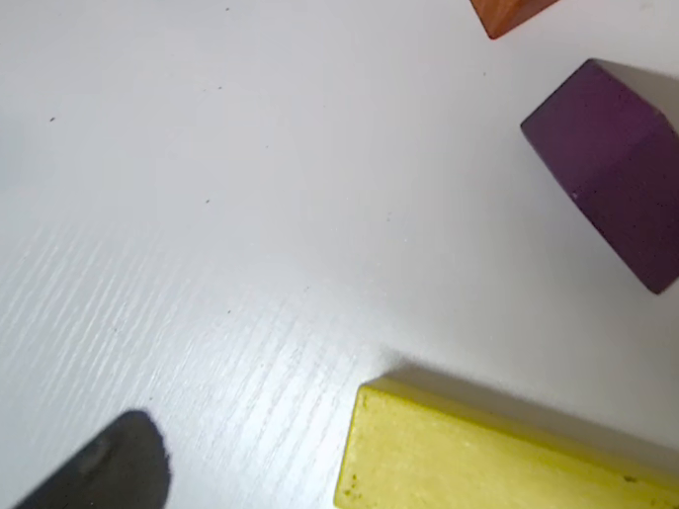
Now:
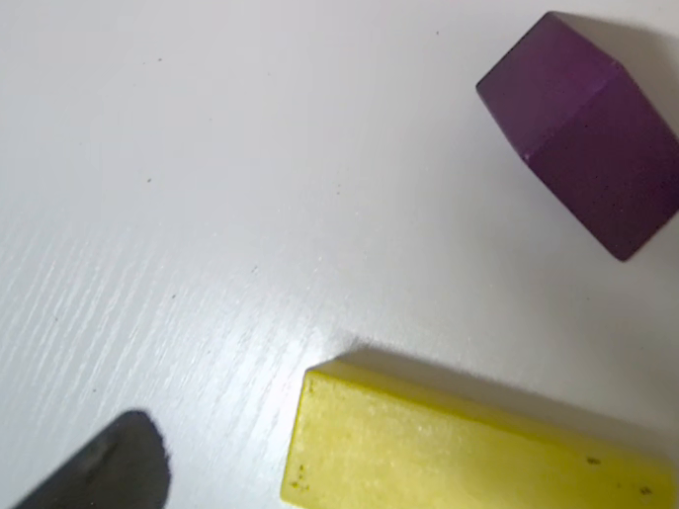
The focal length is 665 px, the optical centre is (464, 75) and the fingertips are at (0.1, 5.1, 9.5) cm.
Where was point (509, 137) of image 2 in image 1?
[555, 175]
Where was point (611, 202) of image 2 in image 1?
[647, 238]
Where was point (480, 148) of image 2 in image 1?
[526, 184]
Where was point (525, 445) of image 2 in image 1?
[566, 463]
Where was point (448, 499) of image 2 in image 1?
out of view
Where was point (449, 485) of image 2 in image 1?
[493, 498]
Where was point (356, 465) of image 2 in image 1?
[406, 476]
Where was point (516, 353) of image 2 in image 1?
[555, 376]
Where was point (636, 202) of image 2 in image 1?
[671, 239]
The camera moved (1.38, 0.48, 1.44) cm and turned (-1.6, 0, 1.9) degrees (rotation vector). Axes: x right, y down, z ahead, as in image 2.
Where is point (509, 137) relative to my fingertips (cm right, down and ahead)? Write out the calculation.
In image 1: (555, 175)
Lens distortion: small
With the camera's turn undone = (555, 175) rotated by (1.6, 0, -1.9) degrees = (558, 153)
Shift in x = 558 − 509 = 49 px
Pixels from centre = 558 − 464 = 94 px
Depth = (focal length × move right − pixels from centre × move ahead) ÷ shift = (665 × 1.38 − 94 × 1.44) ÷ 49 = (917.7 − 135.36) ÷ 49 = 782.34 ÷ 49 = 16.0 cm
Right of the camera = (x − centre x) × depth ÷ focal length = (509 − 464) × 16.0 ÷ 665 = 1.1 cm
Down from the camera = (y − centre y) × depth ÷ focal length = (137 − 75) × 16.0 ÷ 665 = 1.5 cm
Offset = (right, down, depth) − fingertips = (1.1, 1.5, 16.0) − (0.1, 5.1, 9.5) = (1.0, -3.6, 6.5) cm
If I closed now, would that point be between the fingertips? no
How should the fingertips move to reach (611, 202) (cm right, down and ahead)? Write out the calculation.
In image 1: (647, 238)
Lens distortion: small
With the camera's turn undone = (647, 238) rotated by (1.6, 0, -1.9) degrees = (651, 212)
Shift in x = 651 − 611 = 40 px
Pixels from centre = 651 − 464 = 187 px
Depth = (focal length × move right − pixels from centre × move ahead) ÷ shift = (665 × 1.38 − 187 × 1.44) ÷ 40 = (917.7 − 269.28) ÷ 40 = 648.42 ÷ 40 = 16.2 cm
Right of the camera ≈ 3.6 cm
Down from the camera ≈ 2.9 cm
Offset = (right, down, depth) − fingertips = (3.6, 2.9, 16.2) − (0.1, 5.1, 9.5) = (3.5, -2.2, 6.7) cm
If I closed now, would that point be between the fingertips? no
